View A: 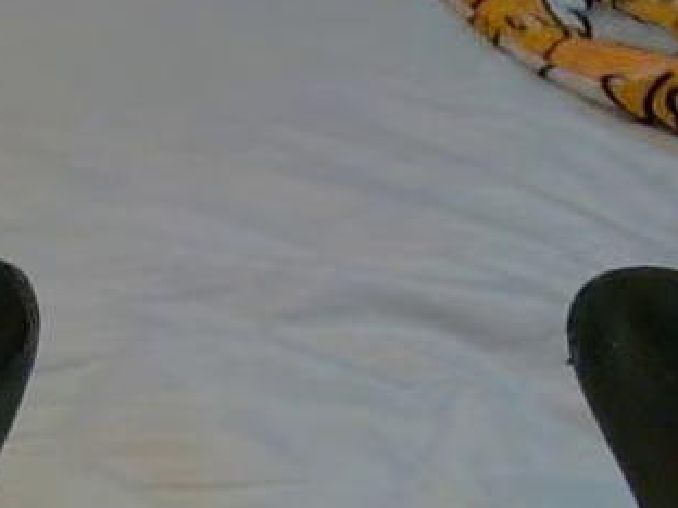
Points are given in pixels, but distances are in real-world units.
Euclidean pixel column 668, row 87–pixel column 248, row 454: 40.2 centimeters.
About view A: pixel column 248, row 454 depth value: 32.0 centimeters.
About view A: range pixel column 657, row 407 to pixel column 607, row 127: 53.4 centimeters.
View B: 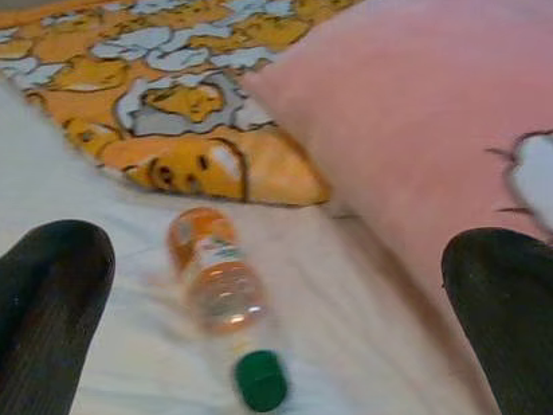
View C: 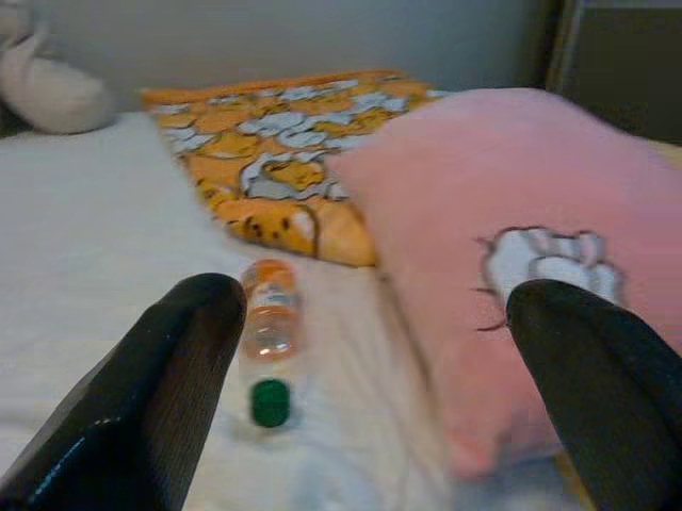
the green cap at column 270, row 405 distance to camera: 29.4 centimeters.
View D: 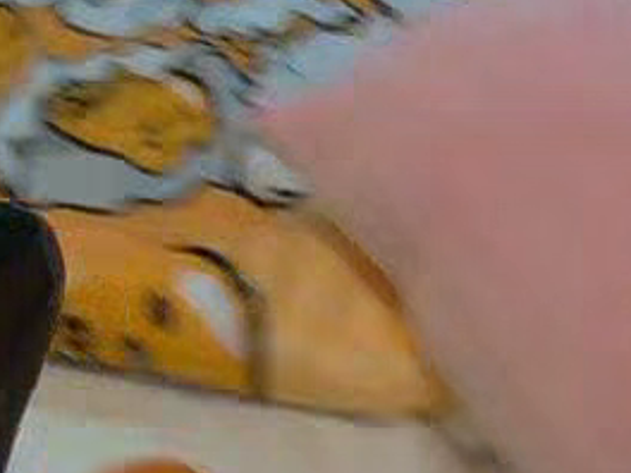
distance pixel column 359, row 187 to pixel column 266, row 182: 15.1 centimeters.
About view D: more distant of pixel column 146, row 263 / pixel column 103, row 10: Pixel column 103, row 10.
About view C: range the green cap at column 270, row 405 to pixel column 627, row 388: 26.1 centimeters.
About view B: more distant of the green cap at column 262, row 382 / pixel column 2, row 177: Pixel column 2, row 177.
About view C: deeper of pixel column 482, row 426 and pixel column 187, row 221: Pixel column 187, row 221.
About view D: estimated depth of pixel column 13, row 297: 9.2 centimeters.
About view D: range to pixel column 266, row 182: 50.9 centimeters.
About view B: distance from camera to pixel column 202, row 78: 75.2 centimeters.
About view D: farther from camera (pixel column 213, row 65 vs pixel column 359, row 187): Pixel column 213, row 65.
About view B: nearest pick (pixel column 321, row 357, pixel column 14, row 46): Pixel column 321, row 357.
